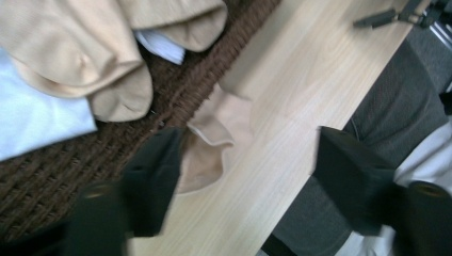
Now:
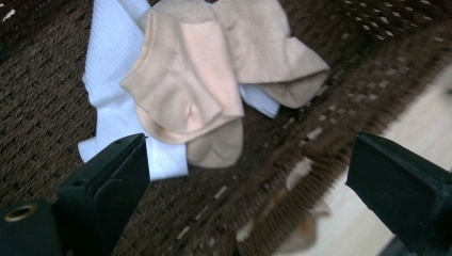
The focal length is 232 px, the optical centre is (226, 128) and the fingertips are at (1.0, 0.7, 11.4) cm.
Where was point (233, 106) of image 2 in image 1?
[127, 51]
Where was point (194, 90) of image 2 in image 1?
[78, 36]
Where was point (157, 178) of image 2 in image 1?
[63, 138]
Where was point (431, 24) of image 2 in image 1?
out of view
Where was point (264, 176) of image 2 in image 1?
[164, 117]
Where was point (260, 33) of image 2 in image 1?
out of view
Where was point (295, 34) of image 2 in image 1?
out of view
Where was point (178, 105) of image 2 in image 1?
[65, 55]
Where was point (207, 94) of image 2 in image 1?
[93, 40]
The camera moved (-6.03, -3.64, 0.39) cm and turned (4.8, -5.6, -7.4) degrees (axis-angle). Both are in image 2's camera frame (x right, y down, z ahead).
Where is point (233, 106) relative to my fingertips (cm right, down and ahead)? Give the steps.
Match in image 1: (127, 51)
Lens distortion: small
With the camera's turn undone = (127, 51) rotated by (-4.8, 5.6, 7.4) degrees = (164, 64)
Parallax in x = 164 − 233 = -69 px
Pixels from centre = 164 − 226 = -62 px
Depth = (focal length × move right − pixels from centre × move ahead) ÷ parallax = (232 × (-6.03) − (-62) × 0.39) ÷ (-69) = (-1398.96 − (-24.18)) ÷ (-69) = -1374.78 ÷ (-69) = 19.9 cm
Right of the camera = (x − centre x) × depth ÷ focal length = (233 − 226) × 19.9 ÷ 232 = 0.6 cm
Down from the camera = (y − centre y) × depth ÷ focal length = (106 − 128) × 19.9 ÷ 232 = -1.9 cm
Offset = (right, down, depth) − fingertips = (0.6, -1.9, 19.9) − (1.0, 0.7, 11.4) = (-0.4, -2.6, 8.5) cm
Between the fingers? no
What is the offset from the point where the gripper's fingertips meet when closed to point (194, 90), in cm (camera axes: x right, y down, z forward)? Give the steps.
Match in image 1: (78, 36)
Lens distortion: small
With the camera's turn undone = (78, 36) rotated by (-4.8, 5.6, 7.4) degrees = (123, 47)
Parallax in x = 123 − 194 = -71 px
Pixels from centre = 123 − 226 = -103 px
Depth = (focal length × move right − pixels from centre × move ahead) ÷ parallax = (232 × (-6.03) − (-103) × 0.39) ÷ (-71) = (-1398.96 − (-40.17)) ÷ (-71) = -1358.79 ÷ (-71) = 19.1 cm
Right of the camera = (x − centre x) × depth ÷ focal length = (194 − 226) × 19.1 ÷ 232 = -2.6 cm
Down from the camera = (y − centre y) × depth ÷ focal length = (90 − 128) × 19.1 ÷ 232 = -3.1 cm
Offset = (right, down, depth) − fingertips = (-2.6, -3.1, 19.1) − (1.0, 0.7, 11.4) = (-3.6, -3.8, 7.7) cm
Between the fingers? no
